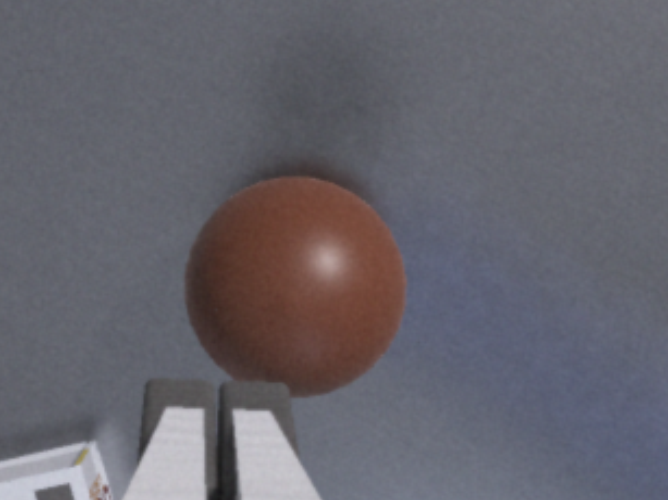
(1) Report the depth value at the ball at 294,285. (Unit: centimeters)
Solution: Roughly 25.8 centimeters from the viewpoint.
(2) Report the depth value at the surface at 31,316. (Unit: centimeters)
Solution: Roughly 32.1 centimeters from the viewpoint.
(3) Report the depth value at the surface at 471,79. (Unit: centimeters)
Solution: Roughly 31.1 centimeters from the viewpoint.
